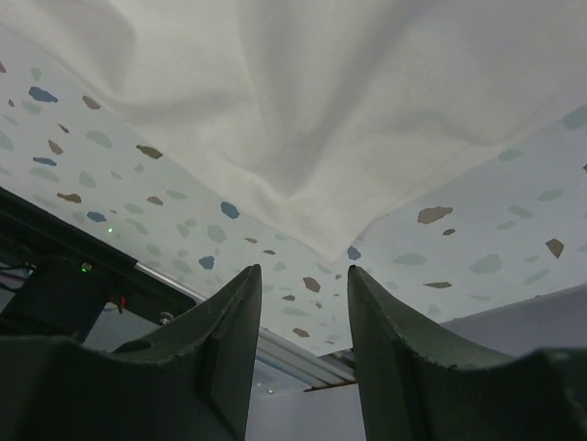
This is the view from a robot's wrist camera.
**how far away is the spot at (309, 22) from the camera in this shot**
I'd estimate 15.3 centimetres.

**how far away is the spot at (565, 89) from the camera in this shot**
I'd estimate 14.9 centimetres.

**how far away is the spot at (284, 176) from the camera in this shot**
I'd estimate 22.0 centimetres.

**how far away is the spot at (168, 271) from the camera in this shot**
I'd estimate 33.4 centimetres.

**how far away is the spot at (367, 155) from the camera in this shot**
I'd estimate 19.6 centimetres.

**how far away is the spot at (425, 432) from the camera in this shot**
I'd estimate 6.0 centimetres.

